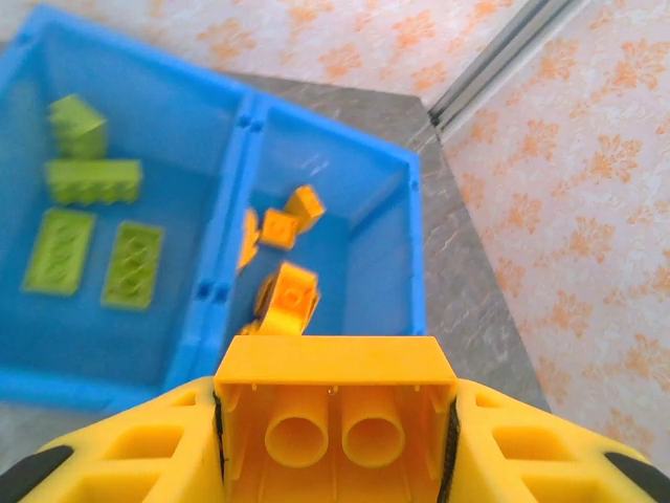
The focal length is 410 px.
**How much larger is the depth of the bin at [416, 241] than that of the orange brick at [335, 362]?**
246 mm

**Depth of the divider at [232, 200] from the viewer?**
275 mm

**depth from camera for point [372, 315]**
355 mm

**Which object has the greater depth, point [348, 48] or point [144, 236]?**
Point [348, 48]

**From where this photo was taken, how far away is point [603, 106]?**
454 mm

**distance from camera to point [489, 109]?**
587 mm

